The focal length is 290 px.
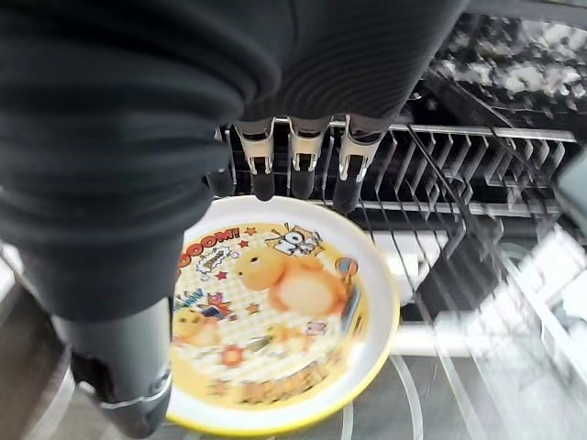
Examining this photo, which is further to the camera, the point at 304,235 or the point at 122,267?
the point at 304,235

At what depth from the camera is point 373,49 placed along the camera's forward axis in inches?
2.72

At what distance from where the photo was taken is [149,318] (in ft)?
0.219

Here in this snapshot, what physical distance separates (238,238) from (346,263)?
96 millimetres

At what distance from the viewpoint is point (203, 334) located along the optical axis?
20.3 cm

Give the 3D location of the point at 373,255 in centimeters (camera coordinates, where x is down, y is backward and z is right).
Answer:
(1.7, -24.2, 7.9)

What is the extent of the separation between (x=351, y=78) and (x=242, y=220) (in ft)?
0.630

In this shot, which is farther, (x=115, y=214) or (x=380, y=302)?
(x=380, y=302)

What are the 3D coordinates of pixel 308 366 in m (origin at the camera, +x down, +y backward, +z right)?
(0.088, -0.195, 0.020)

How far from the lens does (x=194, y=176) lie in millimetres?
64

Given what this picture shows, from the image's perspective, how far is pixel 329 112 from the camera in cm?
8.9

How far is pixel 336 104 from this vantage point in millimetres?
86

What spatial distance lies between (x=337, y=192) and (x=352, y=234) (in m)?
0.100

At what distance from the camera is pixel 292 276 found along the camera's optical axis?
23.6 centimetres

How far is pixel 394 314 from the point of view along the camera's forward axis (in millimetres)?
211

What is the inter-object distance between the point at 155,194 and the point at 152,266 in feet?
0.051

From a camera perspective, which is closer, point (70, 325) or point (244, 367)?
point (70, 325)
